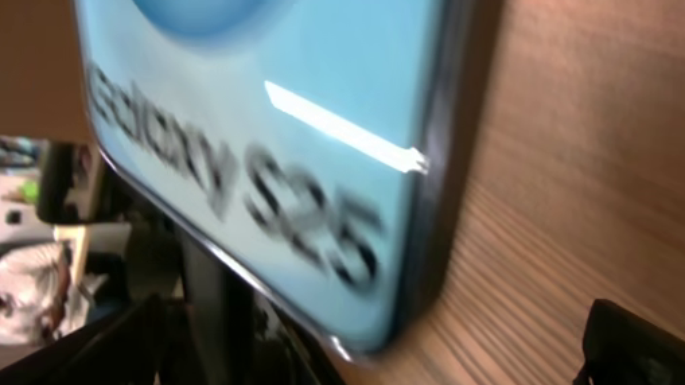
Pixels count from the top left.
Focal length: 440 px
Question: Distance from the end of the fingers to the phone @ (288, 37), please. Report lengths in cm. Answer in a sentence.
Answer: From the end effector fingertips to the phone @ (288, 37) it is 7.3 centimeters.

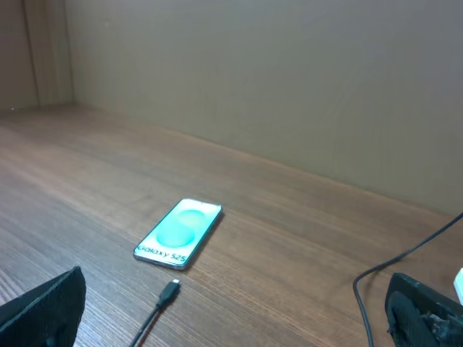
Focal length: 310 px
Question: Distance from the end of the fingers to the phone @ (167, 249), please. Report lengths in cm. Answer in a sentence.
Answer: From the end effector fingertips to the phone @ (167, 249) it is 30.2 centimeters.

